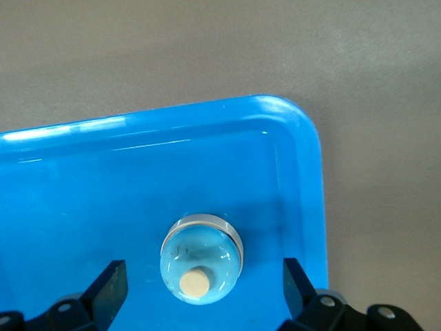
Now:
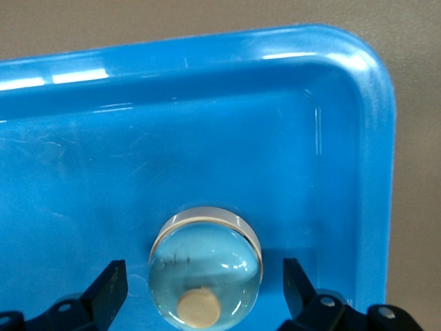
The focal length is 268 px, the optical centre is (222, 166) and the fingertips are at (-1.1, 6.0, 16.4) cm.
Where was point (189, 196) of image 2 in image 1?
[188, 206]
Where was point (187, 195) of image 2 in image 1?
[187, 205]
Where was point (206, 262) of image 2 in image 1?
[199, 252]
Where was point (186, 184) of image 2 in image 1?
[186, 197]
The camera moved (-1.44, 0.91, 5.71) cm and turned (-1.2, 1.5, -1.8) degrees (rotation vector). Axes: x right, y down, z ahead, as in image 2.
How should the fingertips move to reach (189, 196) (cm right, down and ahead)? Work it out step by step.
Same point in image 1: (188, 206)
Lens distortion: small
Without the rotation = (188, 206) rotated by (1.2, -1.5, 1.8) degrees = (180, 199)
Parallax in x = 180 − 189 = -9 px, too small to triangulate
Depth by eye ≈ 15.2 cm
Right of the camera = (x − centre x) × depth ÷ focal length = (189 − 222) × 15.2 ÷ 268 = -1.9 cm
Down from the camera = (y − centre y) × depth ÷ focal length = (196 − 166) × 15.2 ÷ 268 = 1.7 cm
From the fingertips = (right, down, depth) − fingertips = (-1.9, 1.7, 15.2) − (-1.1, 6.0, 16.4) = (-0.8, -4.3, -1.2) cm
Between the fingers? no
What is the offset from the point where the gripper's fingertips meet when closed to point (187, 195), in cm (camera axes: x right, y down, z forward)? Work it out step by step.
Same point in image 1: (187, 205)
Lens distortion: small
Without the rotation = (187, 205) rotated by (1.2, -1.5, 1.8) degrees = (179, 198)
Parallax in x = 179 − 187 = -8 px, too small to triangulate
Depth by eye ≈ 15.2 cm
Right of the camera = (x − centre x) × depth ÷ focal length = (187 − 222) × 15.2 ÷ 268 = -2.0 cm
Down from the camera = (y − centre y) × depth ÷ focal length = (195 − 166) × 15.2 ÷ 268 = 1.6 cm
From the fingertips = (right, down, depth) − fingertips = (-2.0, 1.6, 15.2) − (-1.1, 6.0, 16.4) = (-0.9, -4.4, -1.2) cm
Between the fingers? no
